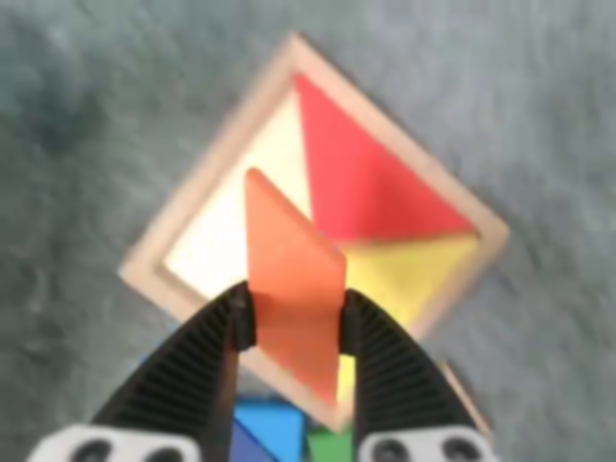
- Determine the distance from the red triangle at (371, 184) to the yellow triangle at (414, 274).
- 46 mm
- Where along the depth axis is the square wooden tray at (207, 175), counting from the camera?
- 178 mm
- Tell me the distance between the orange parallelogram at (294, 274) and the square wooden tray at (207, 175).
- 78 mm
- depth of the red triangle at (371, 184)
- 180 mm
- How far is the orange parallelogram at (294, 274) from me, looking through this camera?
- 120 mm
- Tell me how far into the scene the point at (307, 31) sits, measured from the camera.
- 177 mm
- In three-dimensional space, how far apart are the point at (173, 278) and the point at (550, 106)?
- 179 mm
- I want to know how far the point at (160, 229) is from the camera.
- 183 mm
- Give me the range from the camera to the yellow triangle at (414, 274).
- 193 mm
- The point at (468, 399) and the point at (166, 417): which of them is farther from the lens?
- the point at (468, 399)
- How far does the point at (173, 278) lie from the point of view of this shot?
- 191 mm
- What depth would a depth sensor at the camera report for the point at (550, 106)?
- 186 mm
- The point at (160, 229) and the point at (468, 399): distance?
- 164 mm
